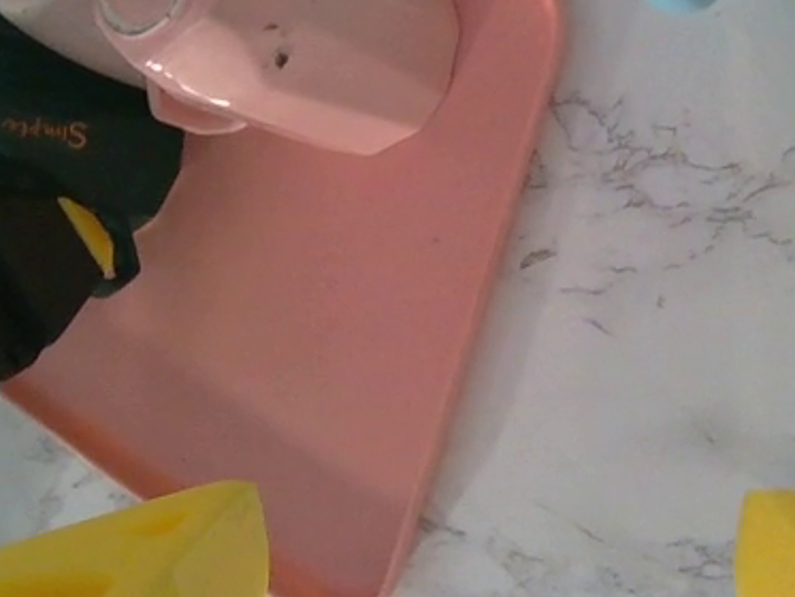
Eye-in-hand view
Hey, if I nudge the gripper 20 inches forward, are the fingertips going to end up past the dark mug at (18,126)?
Yes.
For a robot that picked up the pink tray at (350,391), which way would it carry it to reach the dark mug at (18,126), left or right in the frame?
Left.
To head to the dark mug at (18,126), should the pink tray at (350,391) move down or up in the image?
Up.
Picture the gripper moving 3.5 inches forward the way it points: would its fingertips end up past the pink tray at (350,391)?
No.
